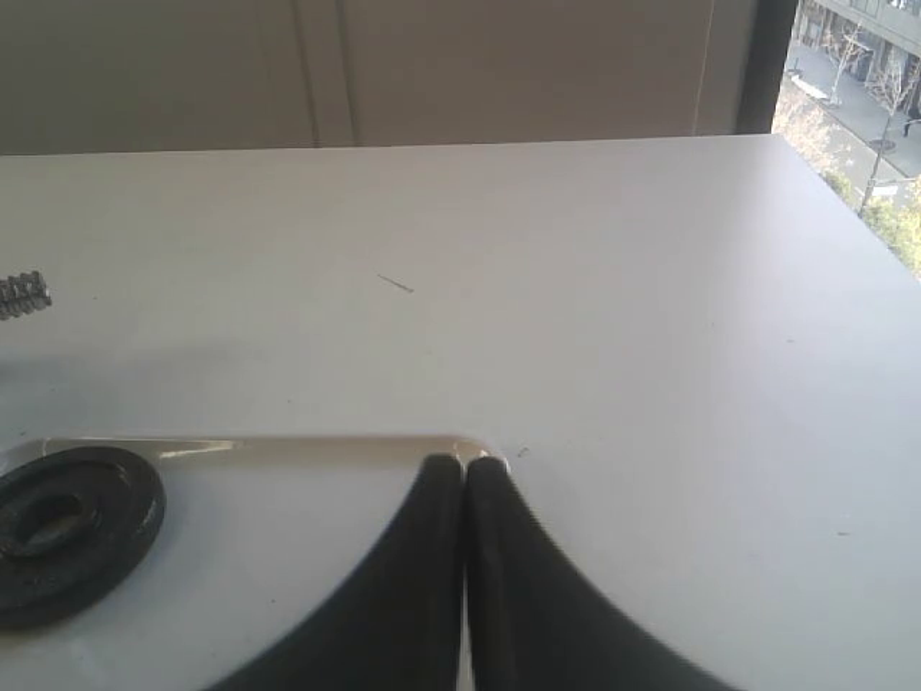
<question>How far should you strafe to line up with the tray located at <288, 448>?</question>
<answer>9.1 cm left.</answer>
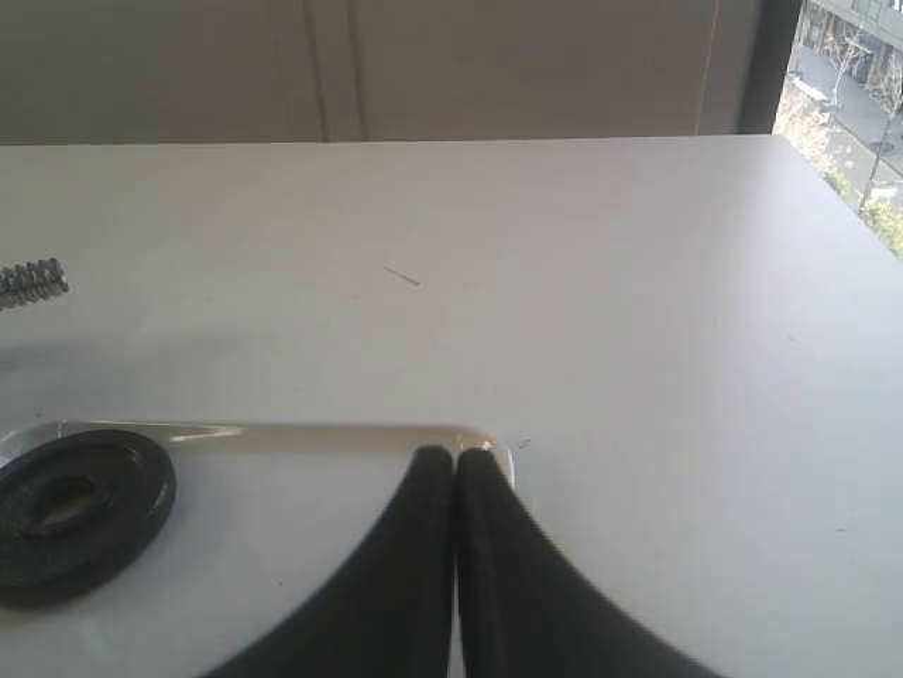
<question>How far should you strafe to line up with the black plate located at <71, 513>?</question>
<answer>18.2 cm left.</answer>
